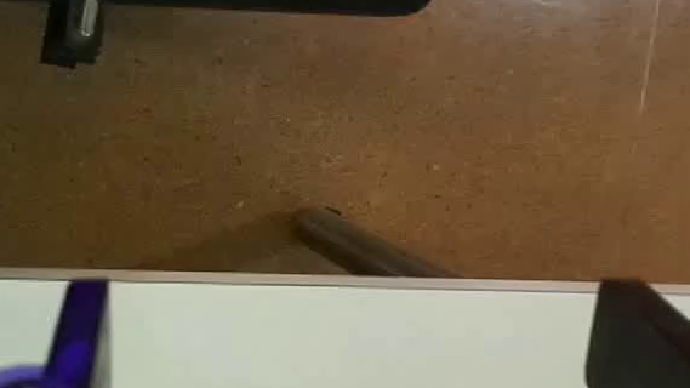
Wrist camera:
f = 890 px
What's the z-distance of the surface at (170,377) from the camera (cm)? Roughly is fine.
~58cm
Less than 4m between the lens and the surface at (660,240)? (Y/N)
Y
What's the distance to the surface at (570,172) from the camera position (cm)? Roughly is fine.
~168cm
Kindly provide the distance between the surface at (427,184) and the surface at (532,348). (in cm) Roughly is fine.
~89cm
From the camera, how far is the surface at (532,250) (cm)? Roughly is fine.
~168cm
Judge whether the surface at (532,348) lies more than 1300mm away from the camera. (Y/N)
N
